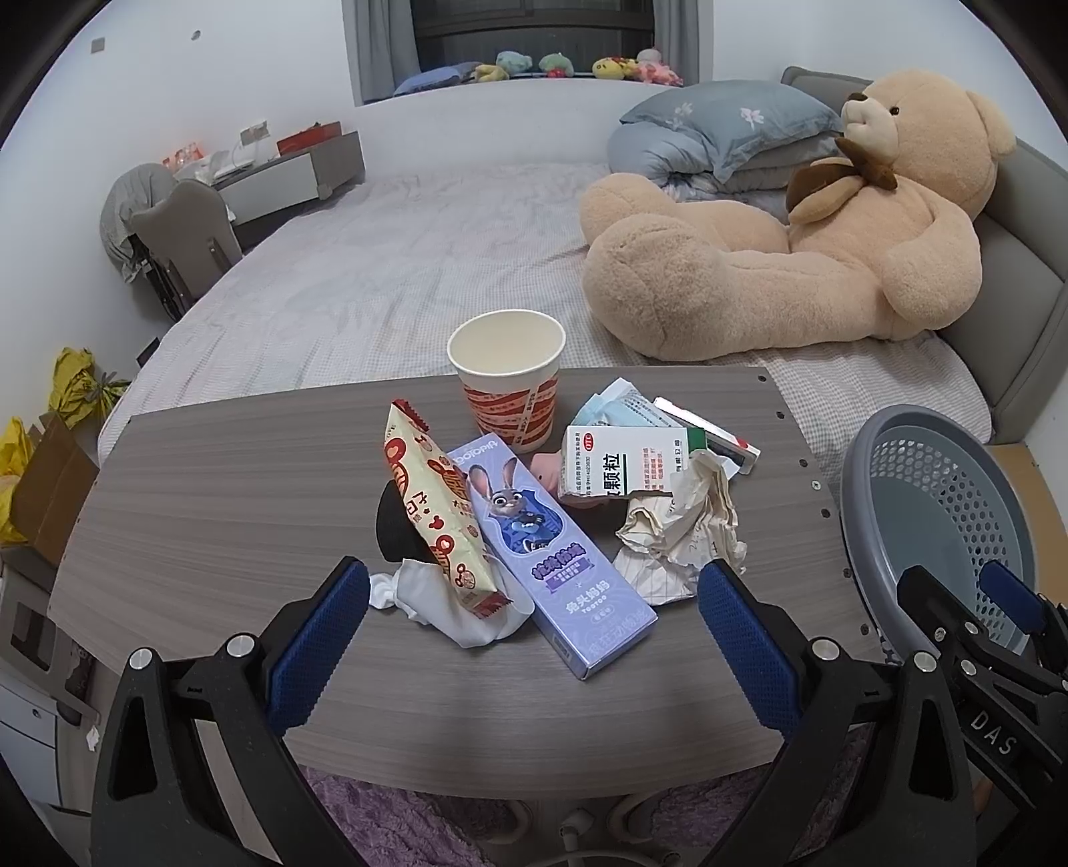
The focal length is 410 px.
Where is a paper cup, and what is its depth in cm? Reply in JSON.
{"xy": [502, 353], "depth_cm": 27.0}
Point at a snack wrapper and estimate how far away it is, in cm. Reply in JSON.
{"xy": [428, 479], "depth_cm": 19.1}
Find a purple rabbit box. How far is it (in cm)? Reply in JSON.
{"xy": [591, 615], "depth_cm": 17.9}
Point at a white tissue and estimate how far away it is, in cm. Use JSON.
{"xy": [669, 537], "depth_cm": 18.7}
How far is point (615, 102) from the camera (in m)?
1.162
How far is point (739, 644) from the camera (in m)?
0.082
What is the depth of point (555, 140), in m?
1.310
